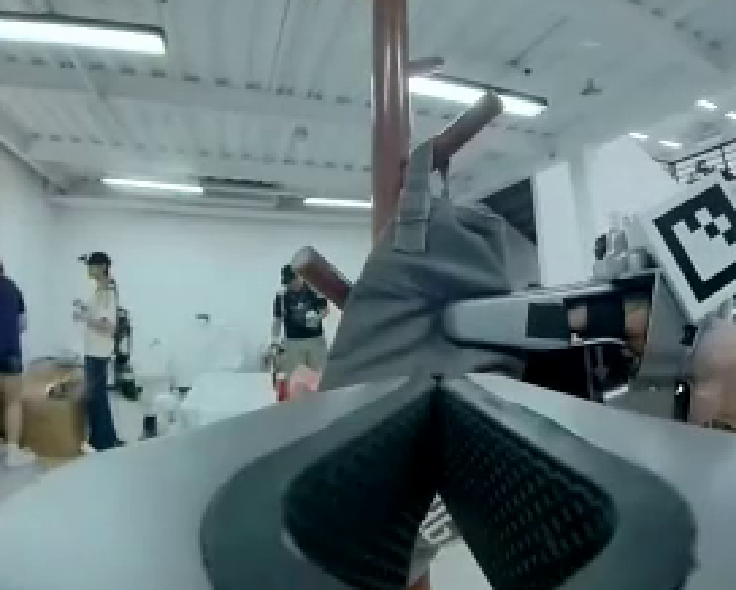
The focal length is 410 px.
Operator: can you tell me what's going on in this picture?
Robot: a gripper with dark textured pads is in front of a grey fabric item hanging on a reddish-brown rack, in a white room with a few people in the background.
Operator: Please verify whether the lens is less than 0.3 metres from the cap seen at (409,282). Answer in JSON.
Robot: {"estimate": true}
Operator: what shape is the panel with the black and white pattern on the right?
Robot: it looks like a tilted square, partly cut off by the edge of the photo.
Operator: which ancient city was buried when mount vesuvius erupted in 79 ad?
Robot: pompeii was buried by the eruption, along with nearby towns like herculaneum.
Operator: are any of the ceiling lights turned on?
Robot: yes, several are lit
